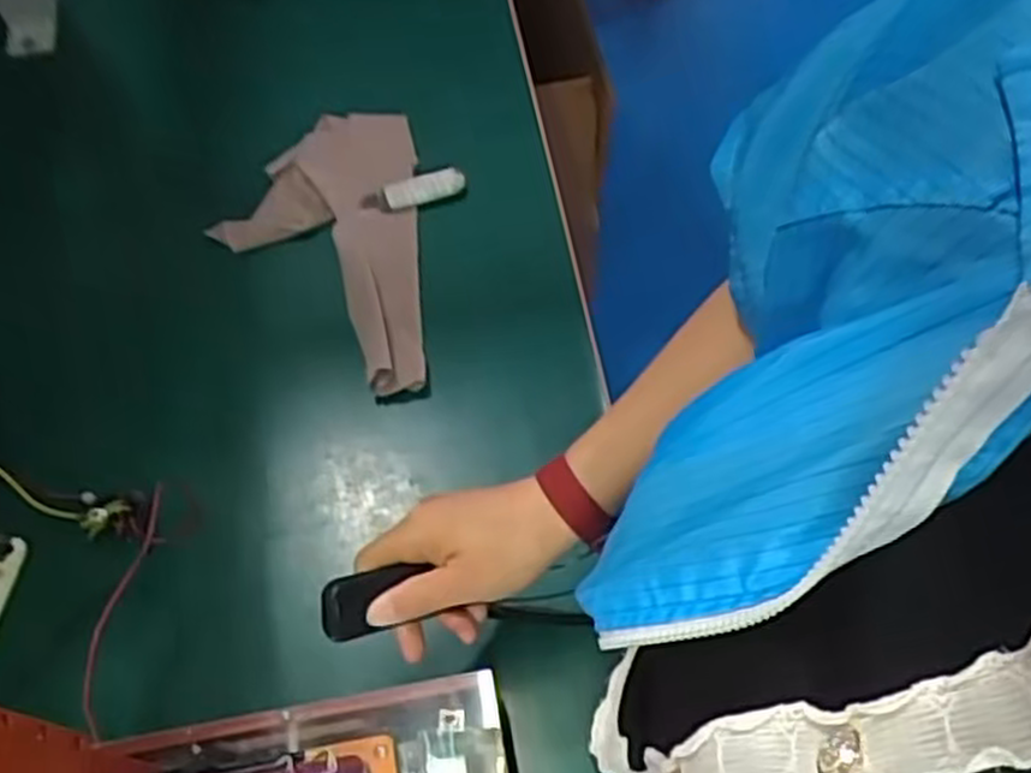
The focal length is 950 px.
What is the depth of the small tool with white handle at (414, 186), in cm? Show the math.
Endpoints: (362, 205), (466, 179)
Physical size ≈ 8.6 cm
Size in the image = √((466 - 362)² + (205 - 179)²) = 107 px
Distance from the camera = focal length · physical size / size in the image = 950 · 8.6 / 107 = 76.4 cm
